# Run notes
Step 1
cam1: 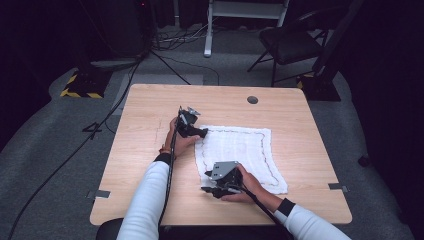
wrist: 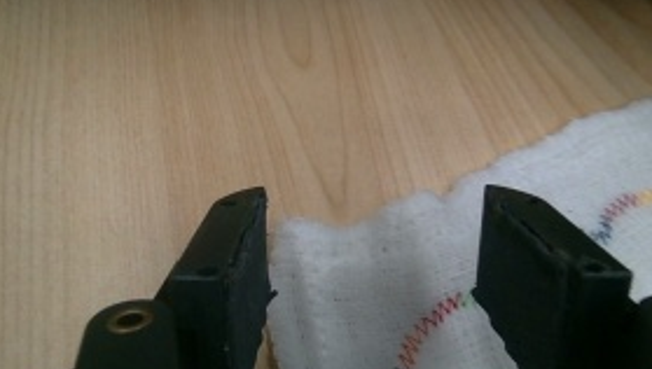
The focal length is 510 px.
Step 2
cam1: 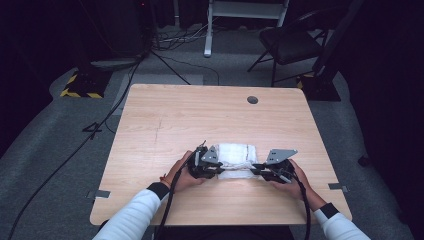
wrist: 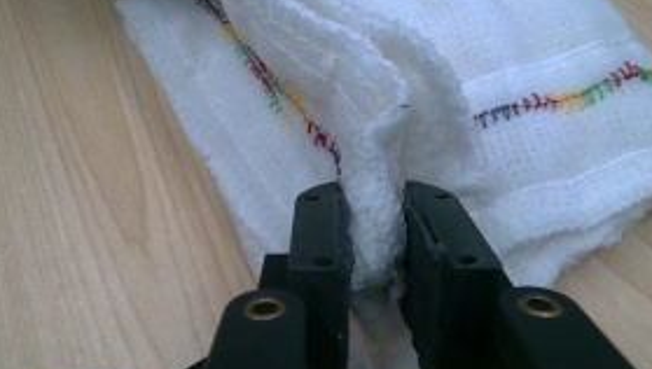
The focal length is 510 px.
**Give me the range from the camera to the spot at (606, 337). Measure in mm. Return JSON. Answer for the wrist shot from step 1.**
{"result_mm": 69}

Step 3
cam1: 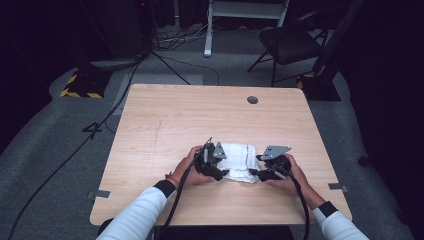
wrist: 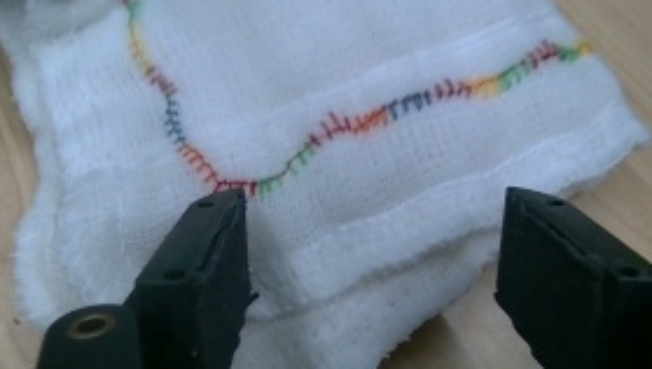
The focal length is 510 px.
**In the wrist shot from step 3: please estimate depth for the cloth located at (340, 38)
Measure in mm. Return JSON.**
{"result_mm": 120}

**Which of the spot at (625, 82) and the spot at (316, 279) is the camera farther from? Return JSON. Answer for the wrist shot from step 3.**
{"result": "spot at (625, 82)"}

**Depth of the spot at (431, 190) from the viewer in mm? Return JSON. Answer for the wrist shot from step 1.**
{"result_mm": 139}

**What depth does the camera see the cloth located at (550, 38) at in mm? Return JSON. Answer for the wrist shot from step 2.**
{"result_mm": 134}

